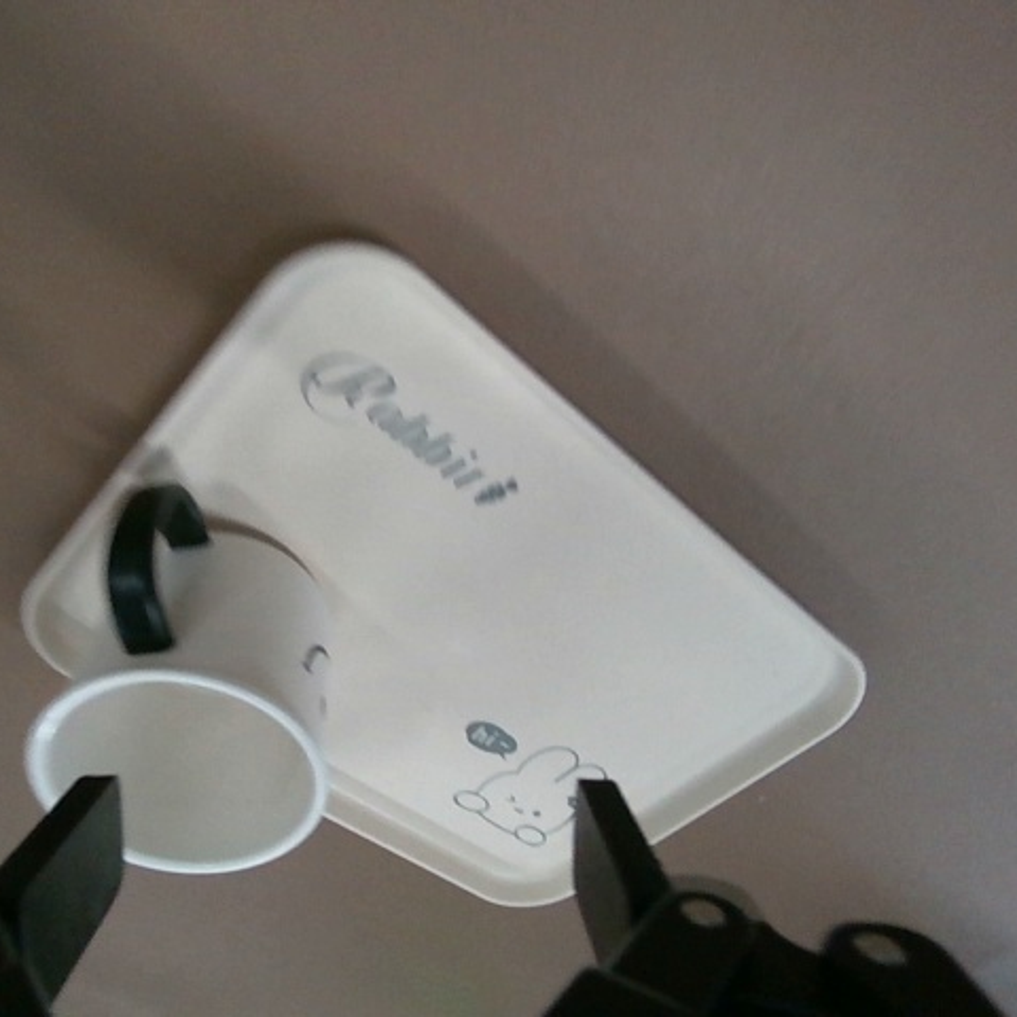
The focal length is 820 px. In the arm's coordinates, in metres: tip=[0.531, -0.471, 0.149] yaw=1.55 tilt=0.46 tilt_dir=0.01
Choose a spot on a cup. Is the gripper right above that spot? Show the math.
Cup: at (238, 666)
Spot straight below the gripper: (360, 467)
Gap right in the picture ≈ -0.037 m
Gap up in the picture ≈ -0.029 m
Picture right, in the arm's axes = (cos(yaw), sin(yaw)) = (cos(1.55), sin(1.55)) = (0.021, 1.000)
Picture up, in the arm's axes = (-sin(yaw), cos(yaw)) = (-1.000, 0.021)
Move = gap right * picture right + gap up * picture up = -0.037 * (0.021, 1.000) + (-0.029) * (-1.000, 0.021) = (0.028, -0.038) m
Target = tip + move = (0.531, -0.471) + (0.028, -0.038) = (0.559, -0.509) m
Distance to move = sqrt(0.028^2 + (-0.038)^2) = 0.047 m
Lined up (within 0.02 m)? 0.047 >= 0.02, so no
